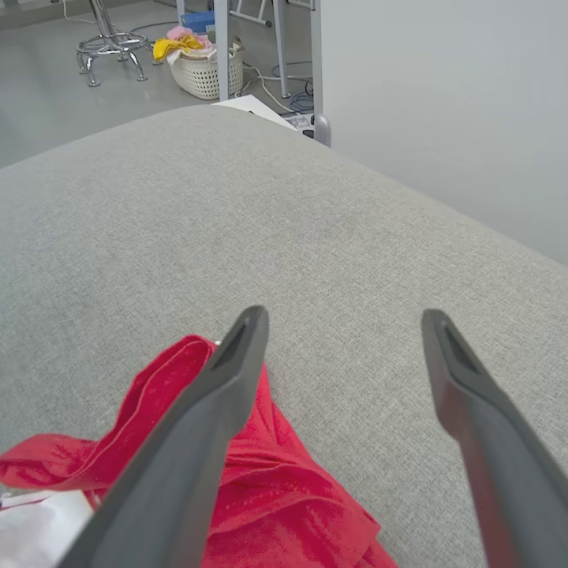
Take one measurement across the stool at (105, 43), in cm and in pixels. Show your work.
Actual size ≈ 28.8 cm
Opposite edges: (80, 42), (144, 45)
Apparent size = √((144 − 80)² + (45 − 42)²) = 64 px
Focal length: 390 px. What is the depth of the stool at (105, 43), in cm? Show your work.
Depth = focal length × actual size ÷ apparent size = 390 × 28.8 ÷ 64 = 175.5 cm
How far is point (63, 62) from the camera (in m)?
2.044
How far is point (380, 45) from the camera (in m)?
0.600
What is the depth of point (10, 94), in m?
1.771
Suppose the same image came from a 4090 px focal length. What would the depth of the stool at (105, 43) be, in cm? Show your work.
Depth = focal length × actual size ÷ apparent size = 4090 × 28.8 ÷ 64 = 1840.5 cm
